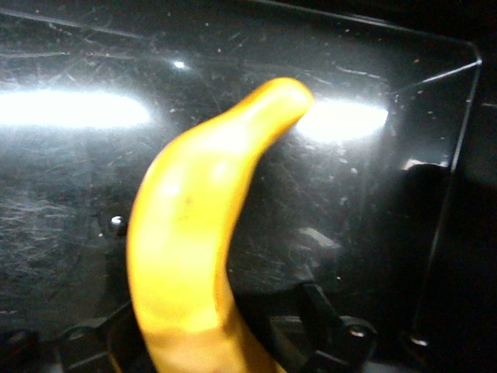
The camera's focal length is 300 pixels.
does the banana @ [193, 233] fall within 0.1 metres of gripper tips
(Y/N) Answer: Y
